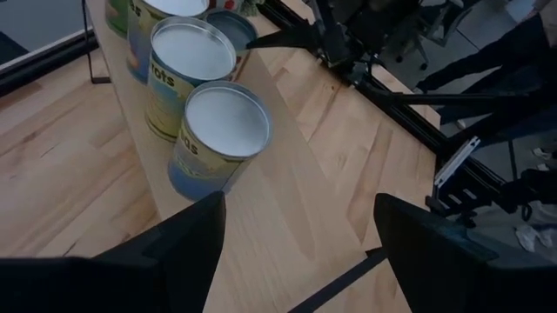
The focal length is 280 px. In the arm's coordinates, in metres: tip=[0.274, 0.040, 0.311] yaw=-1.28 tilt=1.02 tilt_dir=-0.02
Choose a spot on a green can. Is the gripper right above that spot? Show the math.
Green can: at (118, 22)
Where the gripper would land: (175, 304)
Offset right in the image ≈ -0.137 m
Offset up in the image ≈ 0.246 m
Image right, in the arm's axes = (cos(yaw), sin(yaw)) = (cos(-1.28), sin(-1.28)) = (0.287, -0.958)
Image up, in the arm's axes = (-sin(yaw), cos(yaw)) = (0.958, 0.287)
Move = offset right × image right + offset up × image up = -0.137 × (0.287, -0.958) + 0.246 × (0.958, 0.287) = (0.196, 0.202) m
Goal = tip + move = (0.274, 0.040) + (0.196, 0.202) = (0.470, 0.242) m
Length of the move = √(0.196² + 0.202²) = 0.281 m
Lined up (within 0.02 m)? 0.281 ≥ 0.02, so no
